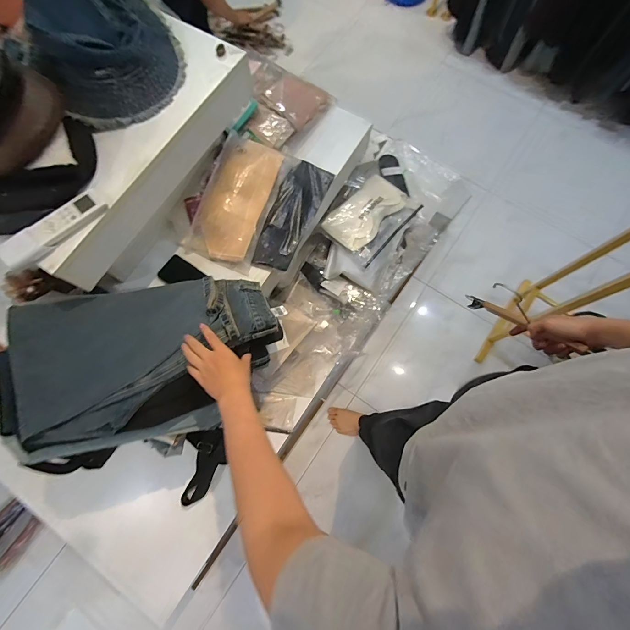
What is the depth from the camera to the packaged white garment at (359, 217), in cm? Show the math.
Edges: (336, 241), (392, 184)
Physical size parallel to the image plane ≈ 26.8 cm
Size in the image = √((392 − 336)² + (241 − 184)²) = 80 px
Focal length ≈ 330 px
Distance = focal length × physical size ÷ size in the image = 330 × 26.8 ÷ 80 = 110.5 cm
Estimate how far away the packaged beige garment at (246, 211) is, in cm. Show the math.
Edges: (263, 144), (211, 260)
Physical size parallel to the image plane ≈ 35.1 cm
Size in the image = √((263 − 211)² + (260 − 144)²) = 127 px
Distance = focal length × physical size ÷ size in the image = 330 × 35.1 ÷ 127 = 91.2 cm
